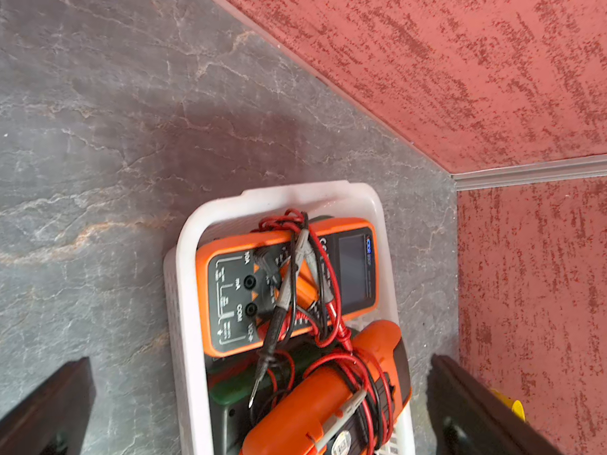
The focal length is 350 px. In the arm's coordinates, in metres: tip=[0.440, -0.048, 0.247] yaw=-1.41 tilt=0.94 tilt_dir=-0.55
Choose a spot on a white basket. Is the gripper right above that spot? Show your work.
White basket: at (228, 216)
Spot straight below the gripper: (55, 297)
Offset right in the image ≈ 0.086 m
Offset up in the image ≈ 0.055 m
Image right, in the arm's axes = (cos(yaw), sin(yaw)) = (cos(-1.41), sin(-1.41)) = (0.160, -0.987)
Image up, in the arm's axes = (-sin(yaw), cos(yaw)) = (0.987, 0.160)
Move = offset right × image right + offset up × image up = 0.086 × (0.160, -0.987) + 0.055 × (0.987, 0.160) = (0.068, -0.076) m
New position = tip + move = (0.440, -0.048) + (0.068, -0.076) = (0.508, -0.124) m
Length of the move = √(0.068² + (-0.076)²) = 0.102 m
Lined up (within 0.02 m)? 0.102 ≥ 0.02, so no
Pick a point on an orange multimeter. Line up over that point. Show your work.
Orange multimeter: at (242, 264)
Spot straight below the gripper: (55, 297)
Offset right in the image ≈ 0.093 m
Offset up in the image ≈ 0.023 m
Image right, in the arm's axes = (cos(yaw), sin(yaw)) = (cos(-1.41), sin(-1.41)) = (0.160, -0.987)
Image up, in the arm's axes = (-sin(yaw), cos(yaw)) = (0.987, 0.160)
Move = offset right × image right + offset up × image up = 0.093 × (0.160, -0.987) + 0.023 × (0.987, 0.160) = (0.038, -0.088) m
New position = tip + move = (0.440, -0.048) + (0.038, -0.088) = (0.478, -0.136) m
Length of the move = √(0.038² + (-0.088)²) = 0.096 m
Lined up before the move (within 0.02 m)? 0.096 ≥ 0.02, so no
